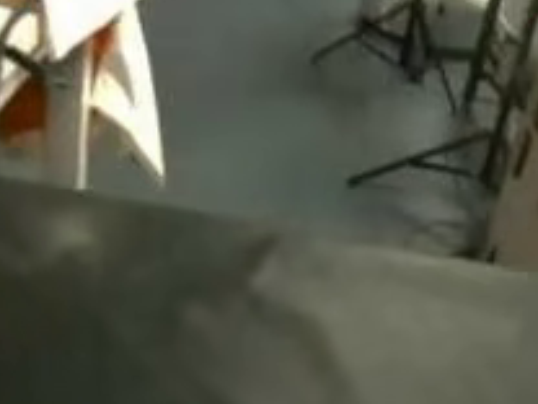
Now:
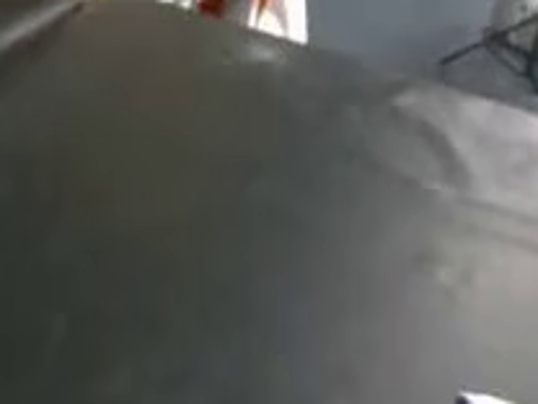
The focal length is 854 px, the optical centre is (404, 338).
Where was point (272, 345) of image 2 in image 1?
out of view
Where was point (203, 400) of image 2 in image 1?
out of view
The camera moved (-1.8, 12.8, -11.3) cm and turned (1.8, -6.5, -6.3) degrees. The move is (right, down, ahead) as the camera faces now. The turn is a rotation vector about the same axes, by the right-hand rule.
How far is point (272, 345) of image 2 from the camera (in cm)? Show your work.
Match in image 1: out of view, so can't triangulate
Estimated depth ≈ 31.2 cm
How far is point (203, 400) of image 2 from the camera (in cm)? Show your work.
Match in image 1: out of view, so can't triangulate
Estimated depth ≈ 27.9 cm
